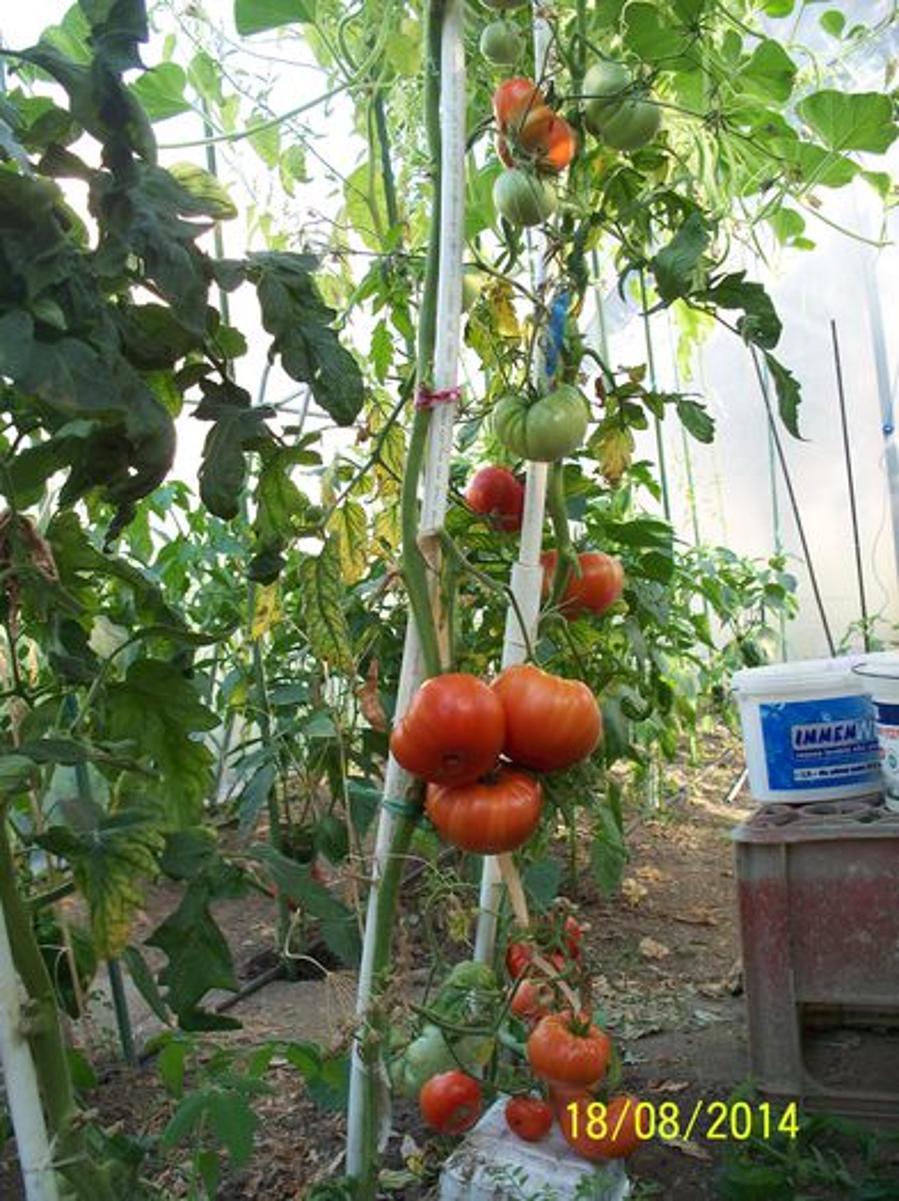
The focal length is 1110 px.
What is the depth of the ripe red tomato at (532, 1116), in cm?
116.2
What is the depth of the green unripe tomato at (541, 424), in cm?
113.5
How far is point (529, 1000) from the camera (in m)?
1.180
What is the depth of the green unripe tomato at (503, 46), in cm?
125.9
